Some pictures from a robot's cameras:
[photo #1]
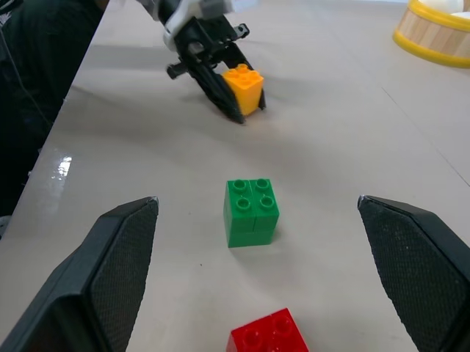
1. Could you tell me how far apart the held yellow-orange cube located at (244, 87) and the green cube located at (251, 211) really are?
The estimated distance from the green cube located at (251, 211) to the held yellow-orange cube located at (244, 87) is 14.3 cm.
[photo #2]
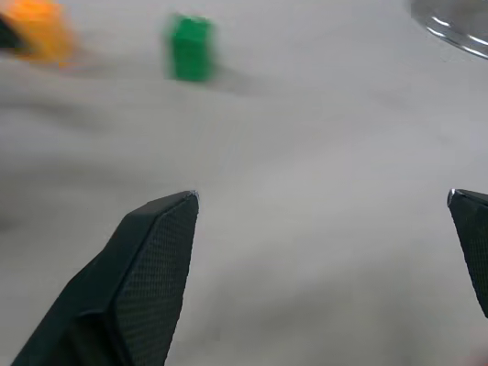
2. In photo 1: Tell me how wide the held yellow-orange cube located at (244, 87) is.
The true width of the held yellow-orange cube located at (244, 87) is 3.2 cm.
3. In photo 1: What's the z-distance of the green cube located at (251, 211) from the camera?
The green cube located at (251, 211) has a depth from the camera of 17.2 cm.
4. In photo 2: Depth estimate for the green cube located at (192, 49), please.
The distance between the lens and the green cube located at (192, 49) is 25.9 cm.
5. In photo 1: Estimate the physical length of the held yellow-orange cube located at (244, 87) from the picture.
At full length, the held yellow-orange cube located at (244, 87) measures close to 4.5 cm.
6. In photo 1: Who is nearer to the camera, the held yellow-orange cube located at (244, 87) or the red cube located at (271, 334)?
Between the held yellow-orange cube located at (244, 87) and the red cube located at (271, 334), the one more in the foreground is the red cube.
